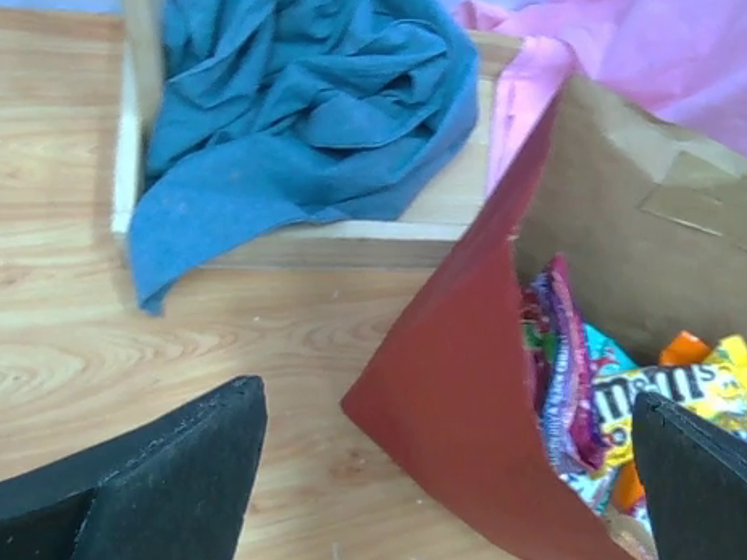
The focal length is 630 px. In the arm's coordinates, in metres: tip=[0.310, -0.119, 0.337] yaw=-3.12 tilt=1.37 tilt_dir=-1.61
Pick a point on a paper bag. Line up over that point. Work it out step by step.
Paper bag: pixel (676, 234)
Where the gripper would land: (312, 558)
Offset right in the picture ≈ 0.170 m
Offset up in the picture ≈ 0.163 m
Picture right, in the arm's axes = (cos(yaw), sin(yaw)) = (cos(-3.12), sin(-3.12)) = (-1.000, -0.022)
Picture up, in the arm's axes = (-sin(yaw), cos(yaw)) = (0.022, -1.000)
Move = offset right × picture right + offset up × picture up = 0.170 × (-1.000, -0.022) + 0.163 × (0.022, -1.000) = (-0.166, -0.167) m
Goal = tip + move = (0.310, -0.119) + (-0.166, -0.167) = (0.144, -0.286) m
Distance to move = √((-0.166)² + (-0.167)²) = 0.235 m
Lined up before the move (within 0.02 m)? 0.235 ≥ 0.02, so no
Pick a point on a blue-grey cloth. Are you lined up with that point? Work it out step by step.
Blue-grey cloth: pixel (321, 97)
Where the gripper would land: (312, 558)
Offset right in the picture ≈ -0.041 m
Offset up in the picture ≈ 0.319 m
Picture right, in the arm's axes = (cos(yaw), sin(yaw)) = (cos(-3.12), sin(-3.12)) = (-1.000, -0.022)
Picture up, in the arm's axes = (-sin(yaw), cos(yaw)) = (0.022, -1.000)
Move = offset right × picture right + offset up × picture up = -0.041 × (-1.000, -0.022) + 0.319 × (0.022, -1.000) = (0.048, -0.318) m
Goal = tip + move = (0.310, -0.119) + (0.048, -0.318) = (0.358, -0.437) m
Distance to move = √(0.048² + (-0.318)²) = 0.322 m
Lined up (within 0.02 m)? 0.322 ≥ 0.02, so no
